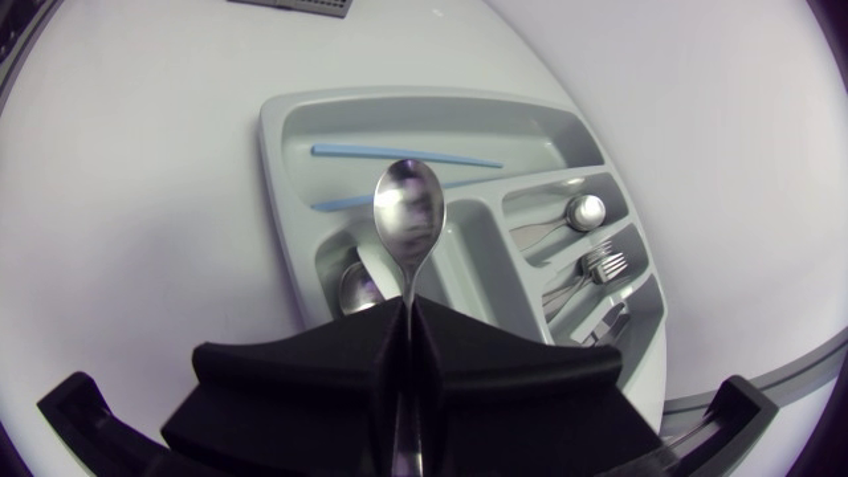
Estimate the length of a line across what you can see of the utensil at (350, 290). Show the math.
Actual size ≈ 1.8 cm
Edge pixels: (338, 297), (371, 280)
Size in pixels = √((371 − 338)² + (297 − 280)²) = 37 px
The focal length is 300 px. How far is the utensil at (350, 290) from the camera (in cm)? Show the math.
Distance from the camera = focal length × actual size / size in pixels = 300 × 1.8 / 37 = 14.6 cm
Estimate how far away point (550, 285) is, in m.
0.241
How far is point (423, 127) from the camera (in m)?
0.234
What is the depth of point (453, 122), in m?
0.244
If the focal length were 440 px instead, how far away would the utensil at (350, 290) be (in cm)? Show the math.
Distance from the camera = focal length × actual size / size in pixels = 440 × 1.8 / 37 = 21.4 cm
